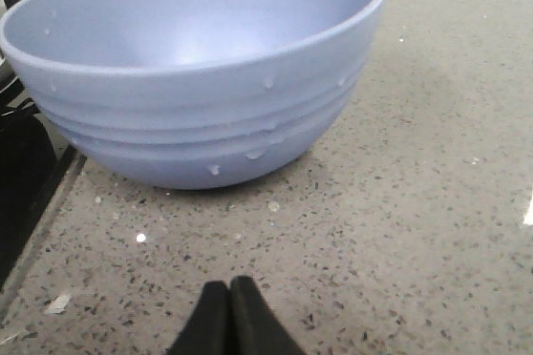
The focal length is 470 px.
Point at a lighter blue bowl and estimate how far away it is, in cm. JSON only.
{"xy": [192, 77], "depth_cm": 13.1}
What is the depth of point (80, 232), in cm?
19.1
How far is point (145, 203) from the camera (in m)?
0.202
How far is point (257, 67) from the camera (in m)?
0.133
